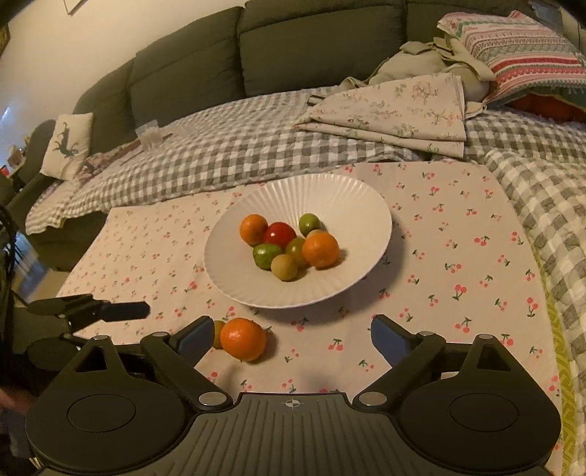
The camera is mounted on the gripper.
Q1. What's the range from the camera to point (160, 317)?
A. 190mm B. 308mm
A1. B

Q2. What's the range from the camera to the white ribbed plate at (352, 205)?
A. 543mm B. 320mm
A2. B

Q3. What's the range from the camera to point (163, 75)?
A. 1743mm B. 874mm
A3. B

